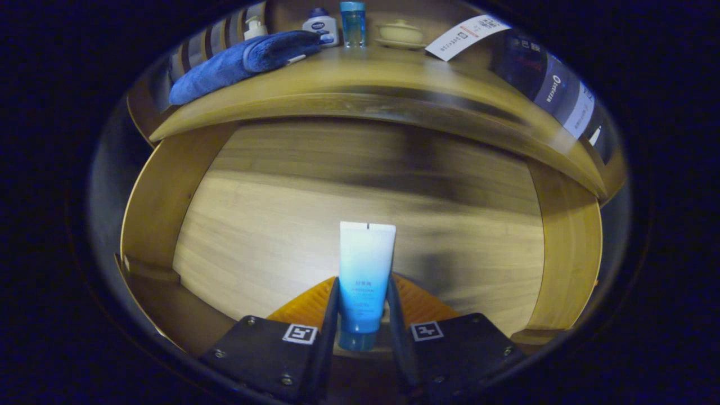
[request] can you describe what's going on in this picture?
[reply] a gripper is holding a blue and white squeeze tube over an open wooden drawer that looks otherwise empty. on the wooden surface behind it there's a folded blue cloth, a few bottles, a small pale lidded dish and some printed packaging. the view is a round fisheye with black around the edges.
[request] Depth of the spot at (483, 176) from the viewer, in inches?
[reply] 7.7 in.
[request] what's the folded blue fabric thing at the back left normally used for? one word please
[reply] drying
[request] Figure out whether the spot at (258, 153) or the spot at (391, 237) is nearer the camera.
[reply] The spot at (391, 237).
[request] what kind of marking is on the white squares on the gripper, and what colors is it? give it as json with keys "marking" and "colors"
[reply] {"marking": "square fiducial tag pattern", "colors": ["black", "white"]}
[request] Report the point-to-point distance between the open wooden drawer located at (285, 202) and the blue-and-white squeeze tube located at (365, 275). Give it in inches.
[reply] 4.6 in.
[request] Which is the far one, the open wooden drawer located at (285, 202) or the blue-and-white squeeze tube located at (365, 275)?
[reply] The open wooden drawer.
